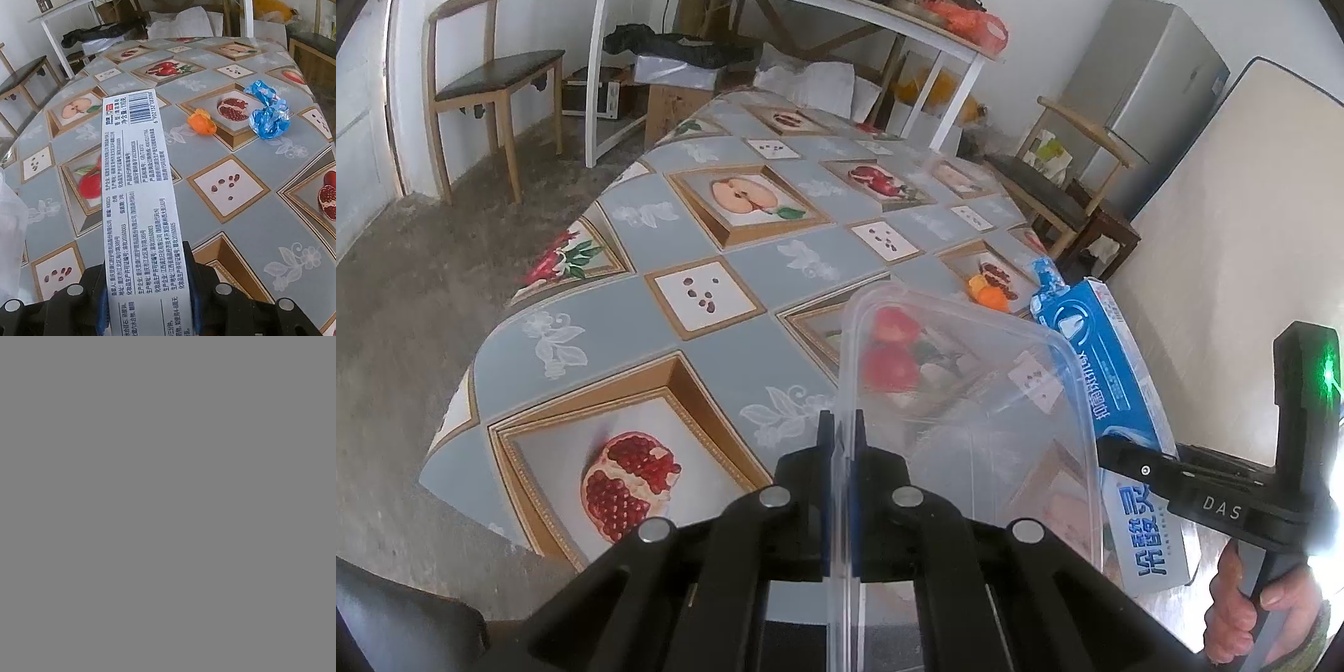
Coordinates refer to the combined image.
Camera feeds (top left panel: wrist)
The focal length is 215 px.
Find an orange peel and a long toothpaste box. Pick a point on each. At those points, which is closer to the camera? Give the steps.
Orange peel: at (202, 123), depth ~ 25.2 cm
Long toothpaste box: at (136, 177), depth ~ 10.0 cm
Compare the depths: 10.0 < 25.2
Closer to the camera: long toothpaste box
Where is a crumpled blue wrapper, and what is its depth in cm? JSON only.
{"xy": [268, 114], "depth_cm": 21.4}
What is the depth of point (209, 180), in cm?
22.9
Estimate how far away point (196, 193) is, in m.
0.22
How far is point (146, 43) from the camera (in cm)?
57.0
